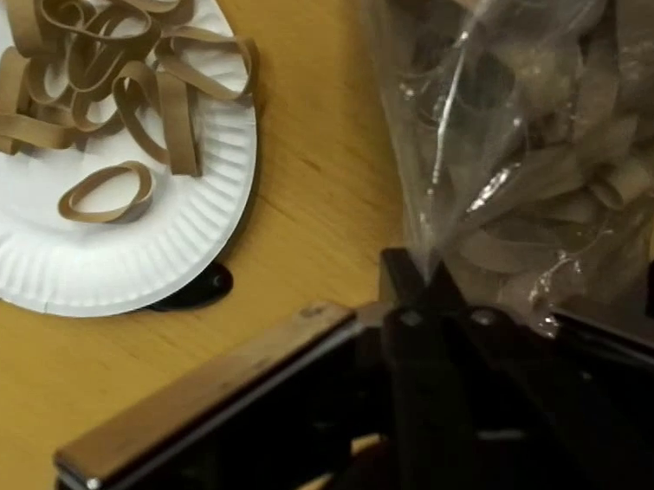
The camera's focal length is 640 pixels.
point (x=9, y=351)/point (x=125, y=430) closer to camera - Point (x=125, y=430)
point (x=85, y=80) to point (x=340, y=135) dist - 127 millimetres
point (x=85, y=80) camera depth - 303 millimetres
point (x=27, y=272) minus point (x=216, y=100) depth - 55 millimetres
